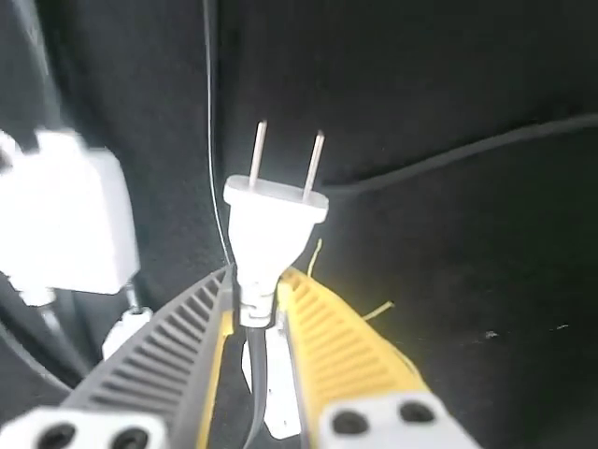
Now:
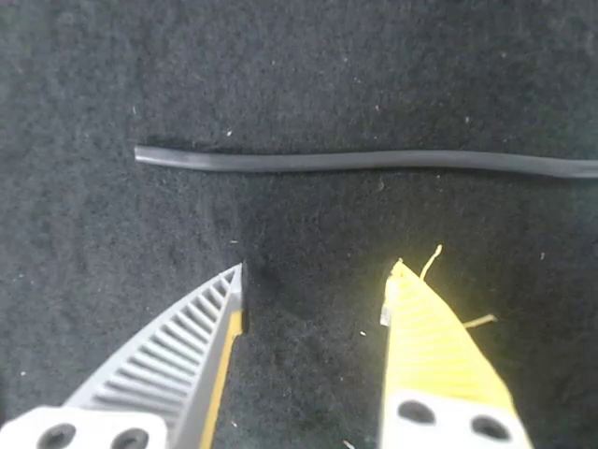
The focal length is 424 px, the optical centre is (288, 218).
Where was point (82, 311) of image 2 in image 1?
hidden
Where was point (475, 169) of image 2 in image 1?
[573, 131]
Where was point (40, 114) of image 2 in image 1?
hidden
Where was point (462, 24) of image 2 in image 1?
[544, 27]
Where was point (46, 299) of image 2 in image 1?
hidden
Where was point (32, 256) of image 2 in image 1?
hidden
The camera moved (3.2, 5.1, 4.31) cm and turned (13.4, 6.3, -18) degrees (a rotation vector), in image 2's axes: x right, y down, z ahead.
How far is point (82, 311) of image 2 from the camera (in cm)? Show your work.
In image 1: hidden, so can't triangulate
Depth: about 13.0 cm
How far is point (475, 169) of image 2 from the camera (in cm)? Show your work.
In image 1: (573, 131)
Lens distortion: small
Corrected for the turn = (573, 131) rotated by (-13.4, -6.3, 18) degrees = (508, 311)
Shift in y = 311 - 169 = 142 px
Pixels from centre = 311 - 218 = 93 px
Depth = (focal length * move down - pixels from centre * move ahead) / shift = (424 * 5.1 - 93 * 4.31) / 142 = (2162.4 - 400.83) / 142 = 1761.57 / 142 = 12.4 cm
